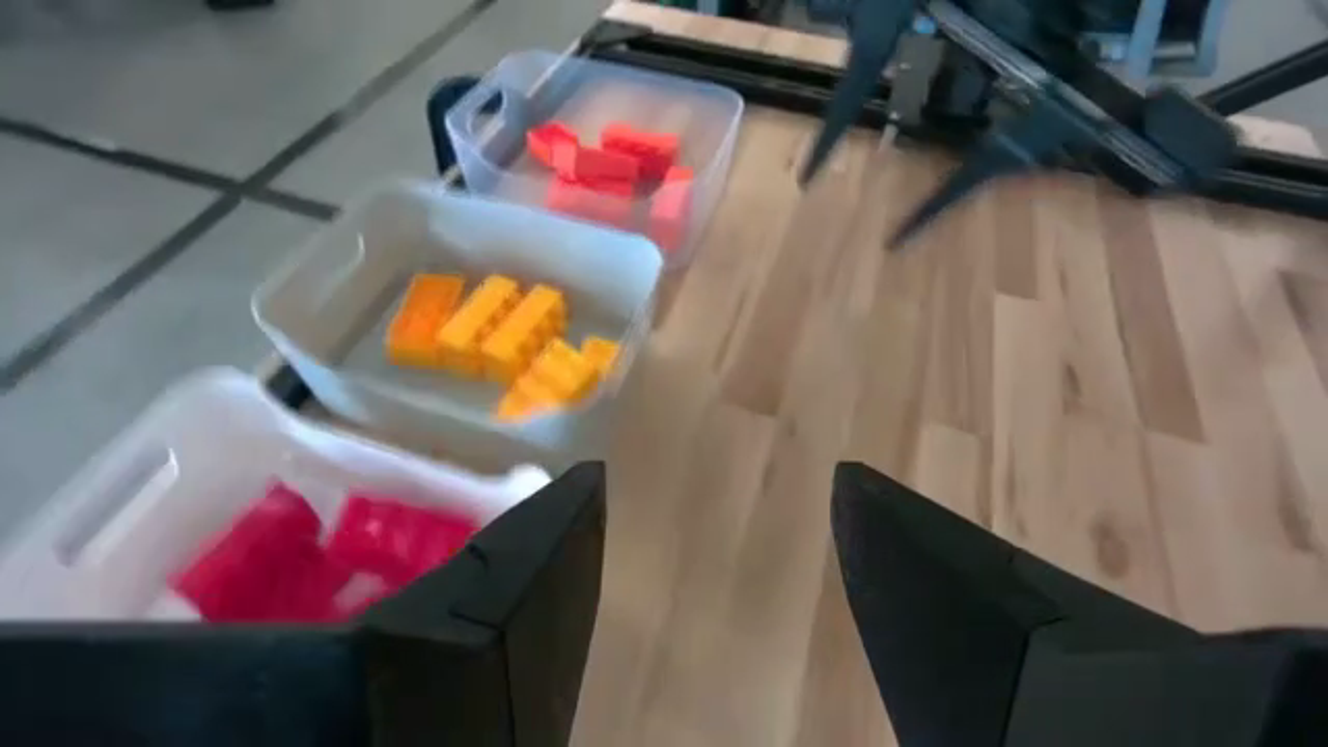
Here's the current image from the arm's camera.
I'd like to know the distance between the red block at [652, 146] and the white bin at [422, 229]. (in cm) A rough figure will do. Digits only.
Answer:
20
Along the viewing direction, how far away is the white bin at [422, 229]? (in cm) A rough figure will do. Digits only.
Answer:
44
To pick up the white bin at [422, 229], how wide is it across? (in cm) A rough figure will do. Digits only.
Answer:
20
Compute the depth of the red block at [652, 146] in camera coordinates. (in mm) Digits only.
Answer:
538
